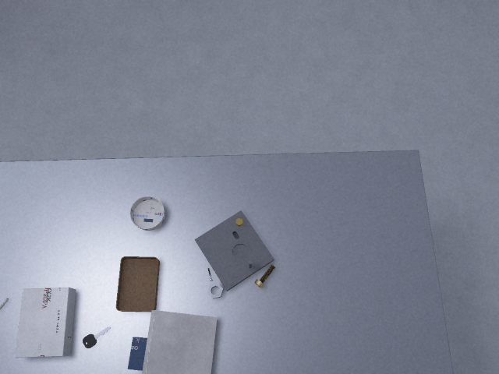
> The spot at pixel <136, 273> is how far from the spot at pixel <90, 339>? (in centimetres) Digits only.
14.1
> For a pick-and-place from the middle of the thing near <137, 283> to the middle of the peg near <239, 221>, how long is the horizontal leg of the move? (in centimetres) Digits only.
22.2
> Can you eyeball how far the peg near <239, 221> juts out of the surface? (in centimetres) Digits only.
0.9
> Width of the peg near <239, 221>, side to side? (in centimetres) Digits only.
1.4
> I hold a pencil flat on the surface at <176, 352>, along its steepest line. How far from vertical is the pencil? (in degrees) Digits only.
63
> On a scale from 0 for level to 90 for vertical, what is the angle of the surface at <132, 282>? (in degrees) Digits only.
0
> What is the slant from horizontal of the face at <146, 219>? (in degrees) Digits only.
0
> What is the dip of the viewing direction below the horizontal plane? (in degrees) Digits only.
72
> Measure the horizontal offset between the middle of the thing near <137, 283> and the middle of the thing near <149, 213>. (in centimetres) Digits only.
13.5
